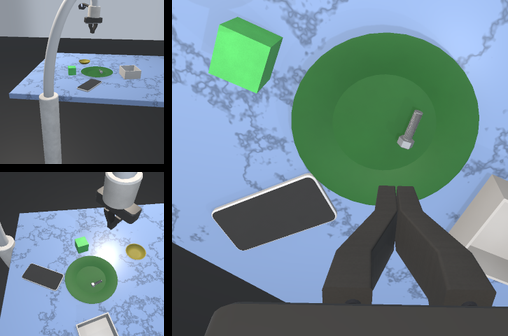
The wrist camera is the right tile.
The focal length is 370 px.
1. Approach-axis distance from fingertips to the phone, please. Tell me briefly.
To be level with the phone, the gripper must still advance 229 mm.
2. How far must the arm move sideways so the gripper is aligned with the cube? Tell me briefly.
The off-center distance of the cube from the gripper centerline is 122 mm left.
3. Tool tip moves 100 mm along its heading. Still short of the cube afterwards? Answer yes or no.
yes
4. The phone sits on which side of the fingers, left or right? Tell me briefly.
To line up with the phone, the gripper must shift left.
